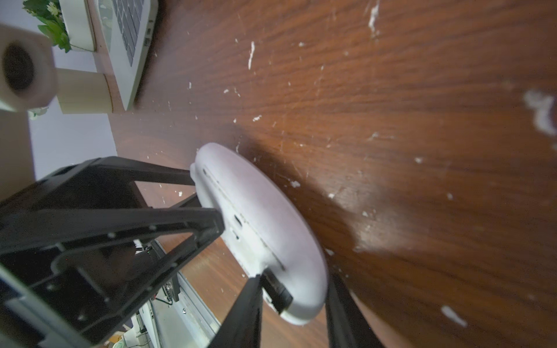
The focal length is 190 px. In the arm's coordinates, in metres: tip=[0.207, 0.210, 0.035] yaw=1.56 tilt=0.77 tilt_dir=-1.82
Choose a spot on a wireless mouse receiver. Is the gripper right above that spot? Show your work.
Wireless mouse receiver: pixel (276, 289)
Where the gripper would land: (288, 286)
Gap right in the picture ≈ -0.001 m
Gap up in the picture ≈ 0.003 m
Picture right, in the arm's axes = (cos(yaw), sin(yaw)) = (cos(1.56), sin(1.56)) = (0.011, 1.000)
Picture up, in the arm's axes = (-sin(yaw), cos(yaw)) = (-1.000, 0.011)
Move = gap right * picture right + gap up * picture up = -0.001 * (0.011, 1.000) + 0.003 * (-1.000, 0.011) = (-0.003, -0.001) m
Goal = tip + move = (0.207, 0.210) + (-0.003, -0.001) = (0.204, 0.209) m
Length of the move = sqrt((-0.003)^2 + (-0.001)^2) = 0.003 m
Lined up (within 0.02 m)? 0.003 < 0.02, so yes
